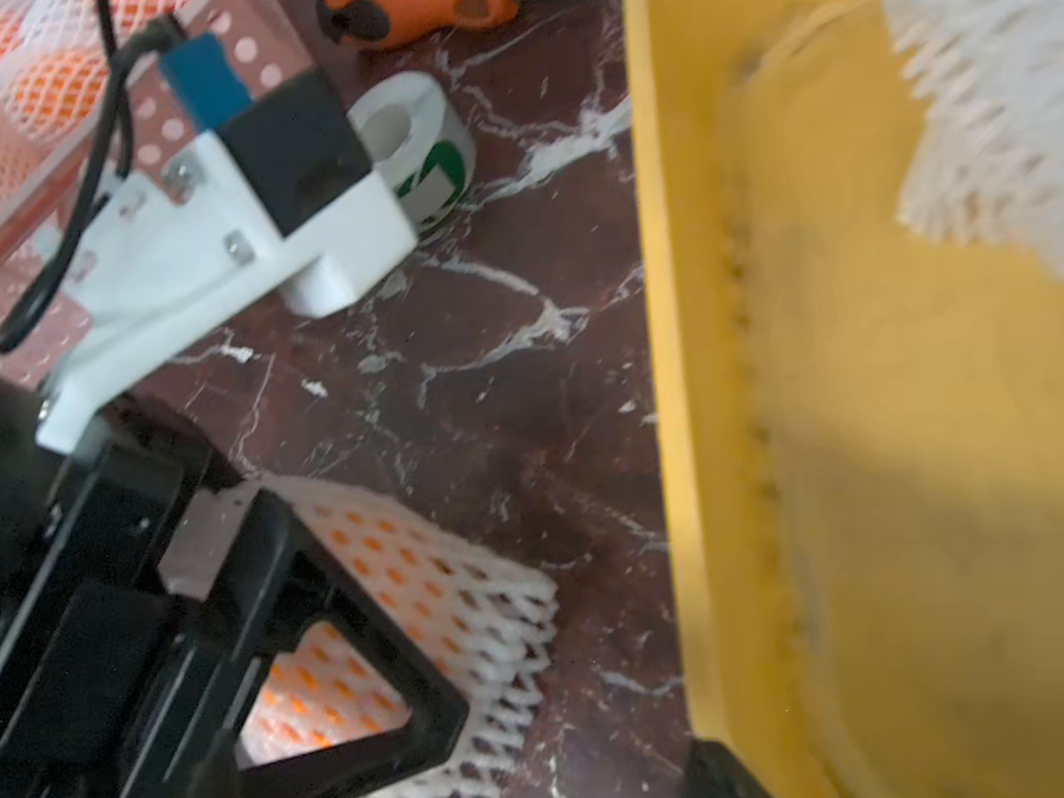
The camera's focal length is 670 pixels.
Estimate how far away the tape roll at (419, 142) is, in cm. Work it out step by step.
Real span ≈ 5.6 cm
Opposite edges: (380, 83), (457, 203)
Span in the image = √((457 − 380)² + (203 − 83)²) = 143 px
Distance from the camera = focal length × real span / span in the image = 670 × 5.6 / 143 = 26.2 cm
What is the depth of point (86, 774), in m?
0.113
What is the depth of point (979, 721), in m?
0.139
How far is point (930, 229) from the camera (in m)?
0.168
